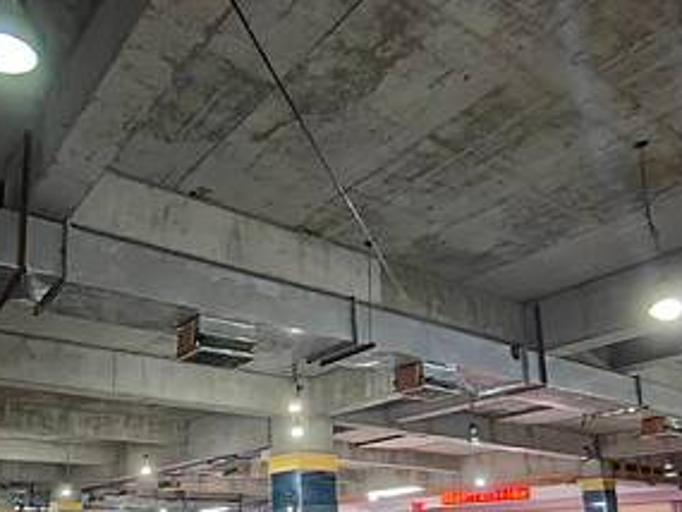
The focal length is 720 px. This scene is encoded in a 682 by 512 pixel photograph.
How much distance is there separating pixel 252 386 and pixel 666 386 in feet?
17.8

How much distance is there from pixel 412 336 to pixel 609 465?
11312 mm

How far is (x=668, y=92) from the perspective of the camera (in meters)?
4.14

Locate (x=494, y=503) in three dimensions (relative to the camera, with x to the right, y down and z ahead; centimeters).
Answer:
(488, 797, 2220)

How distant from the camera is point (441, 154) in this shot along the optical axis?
463cm

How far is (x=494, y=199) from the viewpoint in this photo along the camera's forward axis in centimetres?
522

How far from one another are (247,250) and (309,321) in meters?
0.71

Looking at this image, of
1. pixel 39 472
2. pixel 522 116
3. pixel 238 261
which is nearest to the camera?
pixel 522 116

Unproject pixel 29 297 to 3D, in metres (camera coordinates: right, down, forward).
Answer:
(-1.90, 0.27, 4.34)

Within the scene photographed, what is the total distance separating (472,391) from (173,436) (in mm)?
8011

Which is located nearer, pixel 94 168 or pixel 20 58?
pixel 20 58

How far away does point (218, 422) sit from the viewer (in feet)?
40.4

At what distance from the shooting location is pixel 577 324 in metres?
6.84

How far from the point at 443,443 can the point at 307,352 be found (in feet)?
36.1

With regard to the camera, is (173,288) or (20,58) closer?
(20,58)

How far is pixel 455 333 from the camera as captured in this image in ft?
21.5

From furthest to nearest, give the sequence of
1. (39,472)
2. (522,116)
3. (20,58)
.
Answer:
(39,472) > (522,116) > (20,58)

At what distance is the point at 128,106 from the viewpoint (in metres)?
3.41

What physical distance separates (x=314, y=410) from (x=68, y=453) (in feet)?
29.8

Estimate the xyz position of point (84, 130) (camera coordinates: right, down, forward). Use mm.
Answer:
(-1225, -568, 3546)

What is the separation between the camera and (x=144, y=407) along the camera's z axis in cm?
1221

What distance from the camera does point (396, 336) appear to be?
6.01 metres

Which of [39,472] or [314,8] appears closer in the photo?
[314,8]
